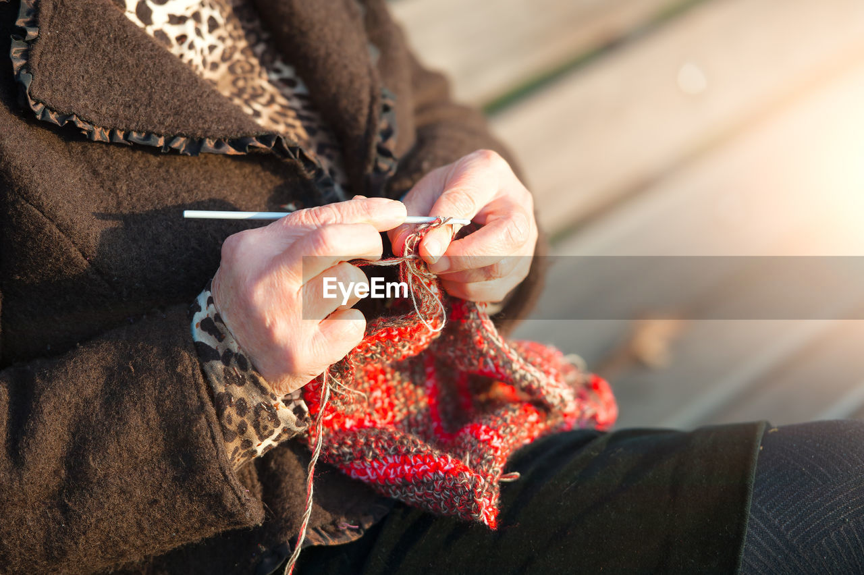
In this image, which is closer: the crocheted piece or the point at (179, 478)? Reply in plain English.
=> The point at (179, 478) is nearer.
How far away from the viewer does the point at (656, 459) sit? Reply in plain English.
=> That's 43.1 cm.
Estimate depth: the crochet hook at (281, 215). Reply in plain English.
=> Looks like 41.9 cm.
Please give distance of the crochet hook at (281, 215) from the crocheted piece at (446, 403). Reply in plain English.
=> ~14.7 cm
